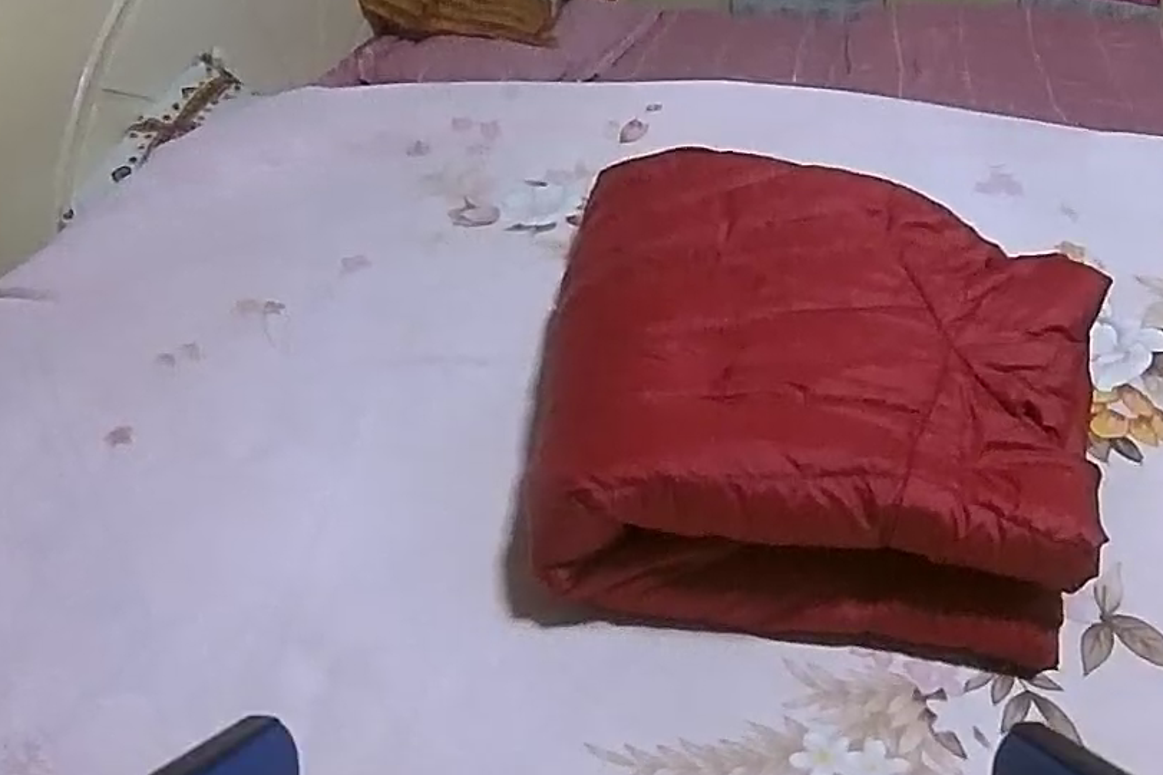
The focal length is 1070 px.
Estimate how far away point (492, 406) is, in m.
0.533
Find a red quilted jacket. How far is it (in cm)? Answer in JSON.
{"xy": [815, 412], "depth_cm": 41.1}
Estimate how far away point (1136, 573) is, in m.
0.433
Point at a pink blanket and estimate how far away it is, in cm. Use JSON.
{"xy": [1014, 62], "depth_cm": 177.8}
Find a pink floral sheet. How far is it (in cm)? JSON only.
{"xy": [210, 464], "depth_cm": 49.7}
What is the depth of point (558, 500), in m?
0.404
